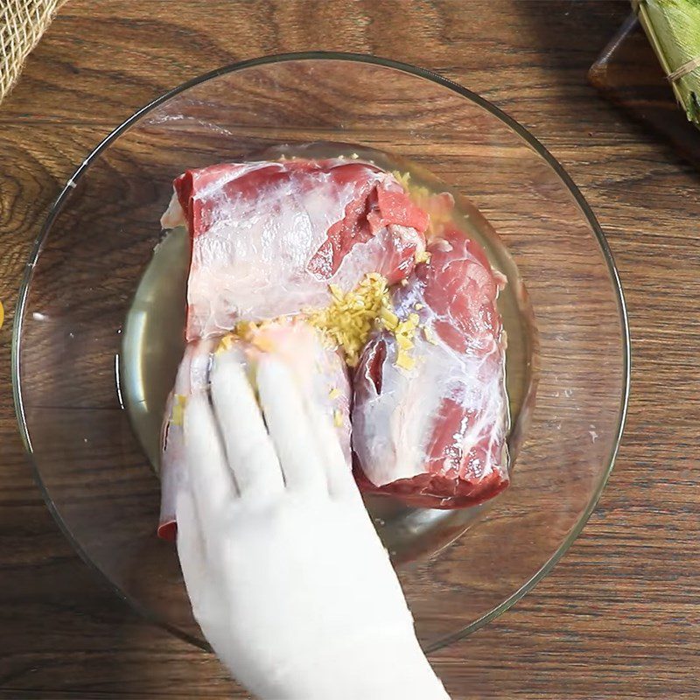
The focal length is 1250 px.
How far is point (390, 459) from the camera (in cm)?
53.9
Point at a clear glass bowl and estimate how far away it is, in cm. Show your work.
Pixel: (241, 128)
Endpoints: (22, 303), (626, 338)
Span in the image = √((626 − 22)² + (338 − 303)²) = 605 px
Actual span ≈ 28.1 cm
Depth = focal length × actual span ÷ span in the image = 1250 × 28.1 ÷ 605 = 58.1 cm
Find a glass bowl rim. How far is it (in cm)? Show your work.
Pixel: (413, 73)
Endpoints: (19, 291), (627, 339)
Span in the image = √((627 − 19)² + (339 − 291)²) = 610 px
Actual span ≈ 27.7 cm
Depth = focal length × actual span ÷ span in the image = 1250 × 27.7 ÷ 610 = 56.8 cm
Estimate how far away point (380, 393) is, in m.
0.548
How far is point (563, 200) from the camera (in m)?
0.579
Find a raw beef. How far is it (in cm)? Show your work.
Pixel: (441, 390)
Endpoints: (423, 506), (459, 233)
Span in the image = √((459 − 423)² + (506 − 233)²) = 275 px
Actual span ≈ 12.1 cm
Depth = focal length × actual span ÷ span in the image = 1250 × 12.1 ÷ 275 = 55.0 cm
